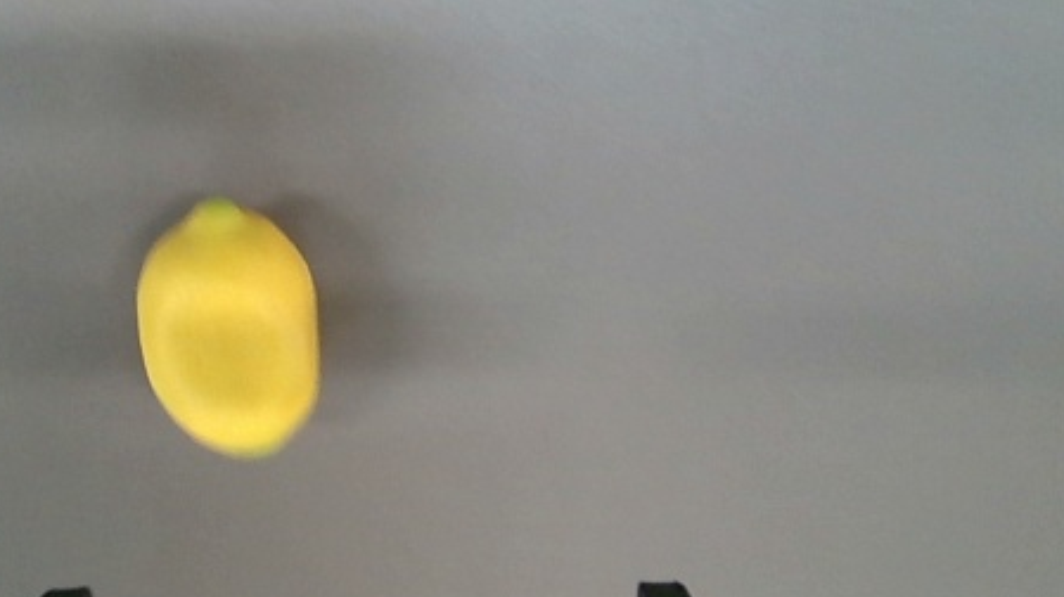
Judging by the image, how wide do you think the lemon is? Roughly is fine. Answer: 59 millimetres.
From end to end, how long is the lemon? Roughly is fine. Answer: 91 millimetres.
